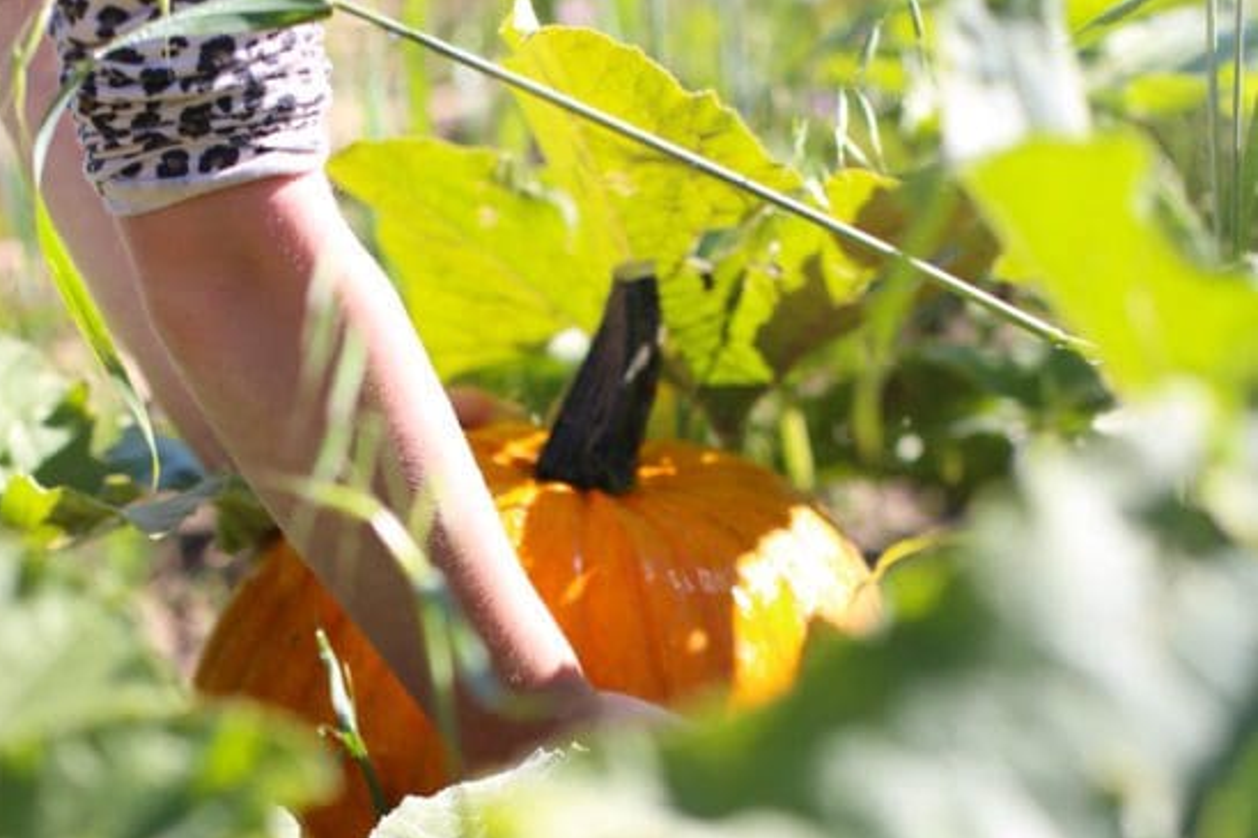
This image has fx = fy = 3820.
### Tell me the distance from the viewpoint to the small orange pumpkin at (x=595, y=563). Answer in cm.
139

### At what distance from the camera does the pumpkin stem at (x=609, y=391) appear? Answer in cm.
144

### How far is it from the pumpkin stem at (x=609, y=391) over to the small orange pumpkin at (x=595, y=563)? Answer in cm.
8

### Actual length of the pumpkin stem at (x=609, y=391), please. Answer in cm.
9

